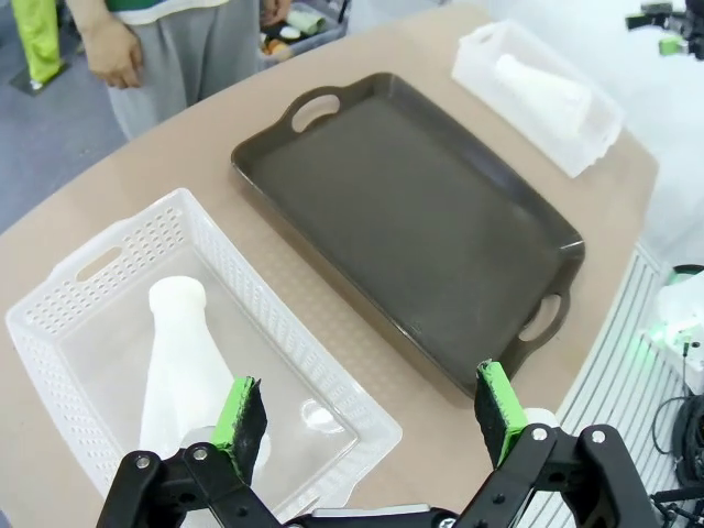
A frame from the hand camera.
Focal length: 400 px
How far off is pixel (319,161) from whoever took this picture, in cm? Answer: 46.8 cm.
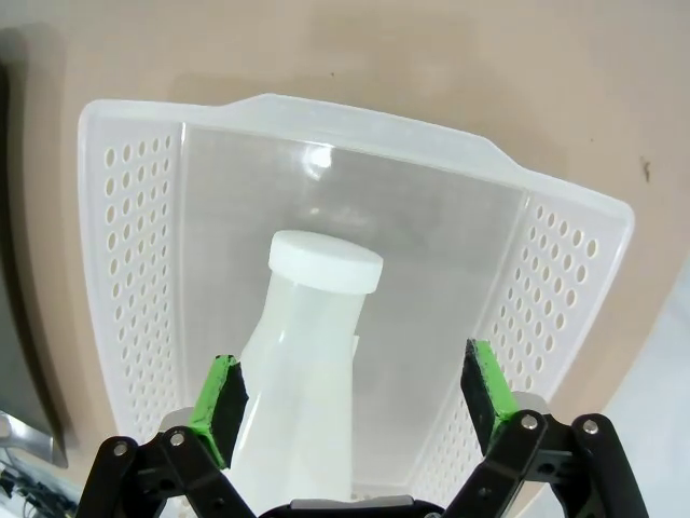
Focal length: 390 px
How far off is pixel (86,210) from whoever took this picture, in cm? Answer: 12.7 cm.
